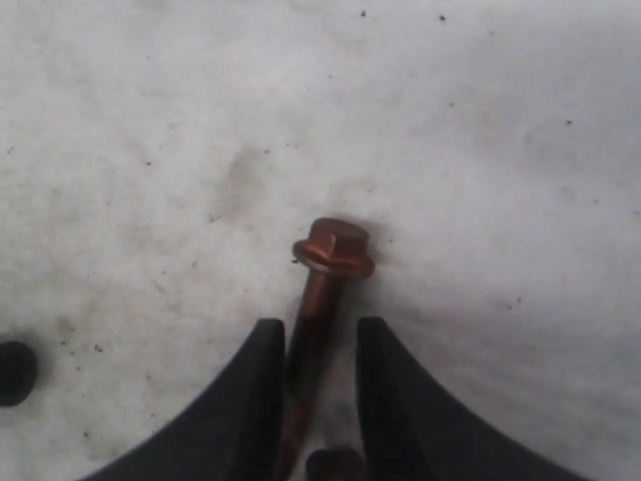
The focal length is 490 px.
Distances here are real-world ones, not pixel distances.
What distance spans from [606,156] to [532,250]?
1.06 inches

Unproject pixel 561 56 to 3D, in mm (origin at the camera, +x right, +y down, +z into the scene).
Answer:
(55, -37, 114)

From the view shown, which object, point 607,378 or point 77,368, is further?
point 77,368

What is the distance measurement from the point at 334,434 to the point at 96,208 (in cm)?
8.9

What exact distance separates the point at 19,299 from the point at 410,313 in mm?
111

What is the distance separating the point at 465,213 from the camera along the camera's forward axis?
0.121 metres

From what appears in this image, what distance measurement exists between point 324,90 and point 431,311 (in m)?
0.062

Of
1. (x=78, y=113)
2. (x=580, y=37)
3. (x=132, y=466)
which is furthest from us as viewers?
(x=78, y=113)

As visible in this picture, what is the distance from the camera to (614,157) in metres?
0.115

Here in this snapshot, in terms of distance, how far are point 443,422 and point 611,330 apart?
6.8cm

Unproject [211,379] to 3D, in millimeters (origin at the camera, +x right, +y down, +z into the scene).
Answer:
(-30, 45, 137)

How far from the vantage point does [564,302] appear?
4.73 inches

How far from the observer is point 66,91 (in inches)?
5.26

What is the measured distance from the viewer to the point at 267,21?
12.3 centimetres

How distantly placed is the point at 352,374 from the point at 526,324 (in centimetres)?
4.6

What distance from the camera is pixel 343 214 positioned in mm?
126

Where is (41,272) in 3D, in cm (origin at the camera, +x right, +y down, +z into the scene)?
(-7.9, 1.5, 14.1)

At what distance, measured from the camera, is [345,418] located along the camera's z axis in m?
0.132

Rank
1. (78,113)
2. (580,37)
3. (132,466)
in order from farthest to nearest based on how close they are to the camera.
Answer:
(78,113) > (580,37) > (132,466)

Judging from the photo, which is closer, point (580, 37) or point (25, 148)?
point (580, 37)

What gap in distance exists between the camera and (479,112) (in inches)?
4.66

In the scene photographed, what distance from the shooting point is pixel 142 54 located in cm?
12.9

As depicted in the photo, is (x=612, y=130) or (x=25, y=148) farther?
(x=25, y=148)
